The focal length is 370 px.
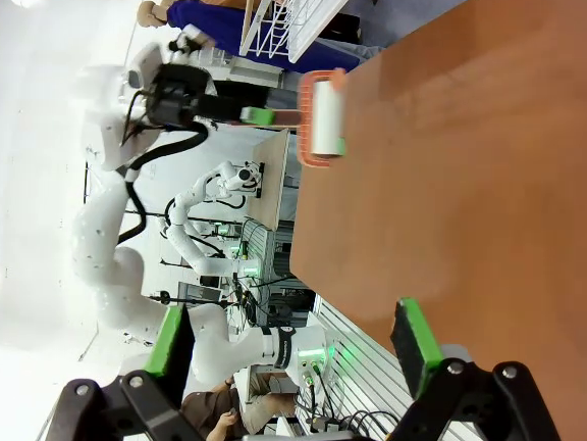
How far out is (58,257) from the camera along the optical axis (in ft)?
11.06

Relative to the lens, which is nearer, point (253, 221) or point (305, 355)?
point (305, 355)

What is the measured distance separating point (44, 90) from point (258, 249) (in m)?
2.94

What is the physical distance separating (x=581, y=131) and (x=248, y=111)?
42.4 cm

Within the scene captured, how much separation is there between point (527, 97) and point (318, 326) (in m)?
0.87

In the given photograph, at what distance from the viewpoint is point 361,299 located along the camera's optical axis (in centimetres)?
74.8

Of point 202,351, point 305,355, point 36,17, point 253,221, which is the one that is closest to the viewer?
point 202,351

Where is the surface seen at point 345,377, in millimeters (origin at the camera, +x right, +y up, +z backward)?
(139, -418, -919)

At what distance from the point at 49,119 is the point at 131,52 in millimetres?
1111

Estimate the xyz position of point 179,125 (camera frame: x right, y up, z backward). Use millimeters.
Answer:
(-168, 141, -517)

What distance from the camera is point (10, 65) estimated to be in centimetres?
289.4

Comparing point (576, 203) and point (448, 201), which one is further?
point (448, 201)

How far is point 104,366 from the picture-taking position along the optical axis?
10.850ft

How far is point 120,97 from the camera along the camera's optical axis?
49.9 centimetres

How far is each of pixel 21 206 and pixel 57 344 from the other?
1585mm

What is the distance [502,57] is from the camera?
411 millimetres

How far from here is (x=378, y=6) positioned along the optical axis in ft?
8.25

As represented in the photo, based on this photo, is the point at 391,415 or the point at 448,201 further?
the point at 391,415

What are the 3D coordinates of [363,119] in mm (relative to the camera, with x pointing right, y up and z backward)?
(161, 232, -821)

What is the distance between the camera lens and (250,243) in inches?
101.38

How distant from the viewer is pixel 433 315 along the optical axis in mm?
518

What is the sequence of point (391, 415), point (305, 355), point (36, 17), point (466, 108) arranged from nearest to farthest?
point (466, 108) < point (391, 415) < point (305, 355) < point (36, 17)

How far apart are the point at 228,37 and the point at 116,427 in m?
2.14
